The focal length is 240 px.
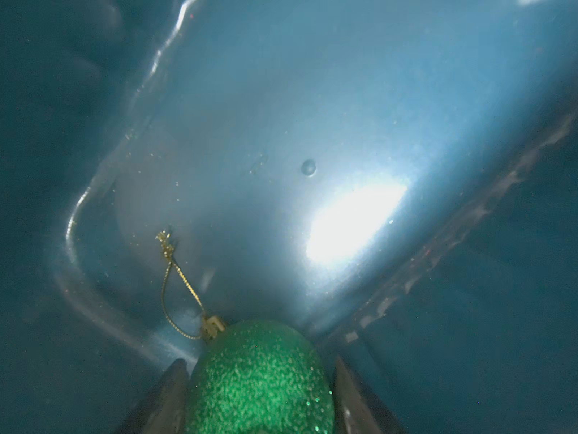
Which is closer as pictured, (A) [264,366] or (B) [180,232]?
(A) [264,366]

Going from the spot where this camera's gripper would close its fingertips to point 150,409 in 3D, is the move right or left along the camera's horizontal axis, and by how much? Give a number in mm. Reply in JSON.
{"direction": "left", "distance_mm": 27}

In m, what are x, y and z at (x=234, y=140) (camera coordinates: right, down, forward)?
(-0.022, -0.028, 0.094)

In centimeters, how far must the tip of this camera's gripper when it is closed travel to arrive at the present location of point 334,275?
4.9

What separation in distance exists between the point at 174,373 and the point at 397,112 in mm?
122

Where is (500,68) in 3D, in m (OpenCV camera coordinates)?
(0.078, -0.052, 0.104)

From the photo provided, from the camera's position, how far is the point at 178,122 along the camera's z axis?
88 millimetres

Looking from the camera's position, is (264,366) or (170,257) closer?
(264,366)

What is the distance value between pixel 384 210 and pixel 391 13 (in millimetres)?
67

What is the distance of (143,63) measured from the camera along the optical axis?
0.262ft

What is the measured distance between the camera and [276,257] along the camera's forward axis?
0.111 metres

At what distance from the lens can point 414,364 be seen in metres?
0.099

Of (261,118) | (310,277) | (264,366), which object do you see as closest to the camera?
(264,366)

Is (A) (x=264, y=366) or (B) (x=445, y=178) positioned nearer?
(A) (x=264, y=366)

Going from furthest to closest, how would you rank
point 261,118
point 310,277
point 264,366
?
1. point 310,277
2. point 261,118
3. point 264,366

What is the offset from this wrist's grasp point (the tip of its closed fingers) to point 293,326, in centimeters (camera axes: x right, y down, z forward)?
(1.3, -0.3, 2.9)

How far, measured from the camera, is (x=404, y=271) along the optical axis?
12.0cm

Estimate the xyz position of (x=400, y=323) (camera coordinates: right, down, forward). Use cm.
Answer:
(4.8, 4.4, 11.1)

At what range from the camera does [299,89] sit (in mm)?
93

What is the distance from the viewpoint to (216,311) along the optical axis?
0.113 metres

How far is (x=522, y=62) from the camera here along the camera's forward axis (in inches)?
4.12

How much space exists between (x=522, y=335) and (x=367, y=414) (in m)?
0.059

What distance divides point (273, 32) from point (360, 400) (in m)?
0.114

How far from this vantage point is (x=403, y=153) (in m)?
0.107

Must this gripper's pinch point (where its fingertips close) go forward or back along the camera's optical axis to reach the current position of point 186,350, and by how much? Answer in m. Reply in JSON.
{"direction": "forward", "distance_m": 0.021}

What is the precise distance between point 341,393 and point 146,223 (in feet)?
0.310

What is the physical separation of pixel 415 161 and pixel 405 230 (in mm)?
29
